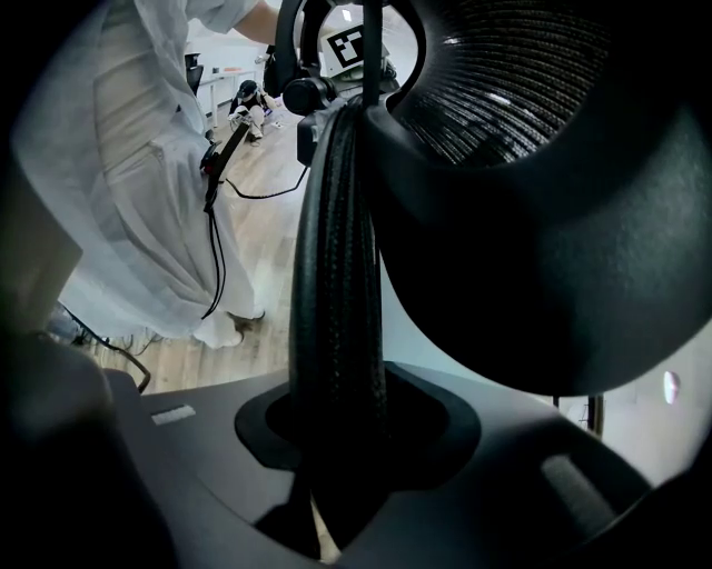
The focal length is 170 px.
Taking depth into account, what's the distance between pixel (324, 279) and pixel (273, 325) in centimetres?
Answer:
103.6
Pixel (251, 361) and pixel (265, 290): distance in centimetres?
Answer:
45.2
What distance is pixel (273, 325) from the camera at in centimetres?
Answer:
93.6
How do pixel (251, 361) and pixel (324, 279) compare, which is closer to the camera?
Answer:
pixel (324, 279)
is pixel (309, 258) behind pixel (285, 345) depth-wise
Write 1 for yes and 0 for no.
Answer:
0
